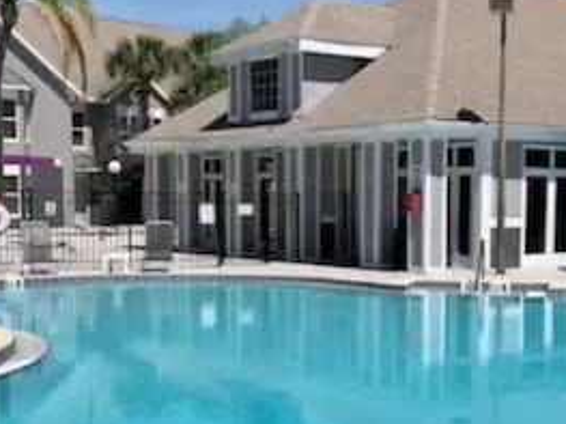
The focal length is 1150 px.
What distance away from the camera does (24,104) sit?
41.9 meters

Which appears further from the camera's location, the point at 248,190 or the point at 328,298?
the point at 248,190

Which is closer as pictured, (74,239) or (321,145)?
(321,145)

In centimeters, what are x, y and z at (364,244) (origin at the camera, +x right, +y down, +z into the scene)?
(171, 67, 2410)

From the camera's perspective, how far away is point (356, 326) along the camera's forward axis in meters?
16.3

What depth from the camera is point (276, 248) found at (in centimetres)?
2704

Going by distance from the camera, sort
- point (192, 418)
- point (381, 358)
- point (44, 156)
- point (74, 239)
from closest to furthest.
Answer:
point (192, 418)
point (381, 358)
point (74, 239)
point (44, 156)

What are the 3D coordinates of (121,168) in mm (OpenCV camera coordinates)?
(-5955, -1559, 43847)

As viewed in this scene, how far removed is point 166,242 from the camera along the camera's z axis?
2420 centimetres

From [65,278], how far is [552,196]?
979 centimetres

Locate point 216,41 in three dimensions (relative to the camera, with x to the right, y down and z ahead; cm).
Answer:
(-255, -658, 4610)

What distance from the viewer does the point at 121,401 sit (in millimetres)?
11111

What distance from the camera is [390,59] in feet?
83.5

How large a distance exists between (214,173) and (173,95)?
16755 mm

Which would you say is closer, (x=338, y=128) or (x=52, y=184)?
(x=338, y=128)

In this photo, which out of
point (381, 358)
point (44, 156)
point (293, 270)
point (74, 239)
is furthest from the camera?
point (44, 156)

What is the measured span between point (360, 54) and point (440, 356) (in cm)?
1392

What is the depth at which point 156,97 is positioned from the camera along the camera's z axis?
45536 millimetres

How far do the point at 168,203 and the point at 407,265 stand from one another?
10.6 metres

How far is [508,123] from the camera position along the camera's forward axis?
22123mm

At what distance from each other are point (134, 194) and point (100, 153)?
5149 millimetres

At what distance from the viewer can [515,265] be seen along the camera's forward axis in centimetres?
2281

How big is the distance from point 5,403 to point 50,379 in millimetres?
1336
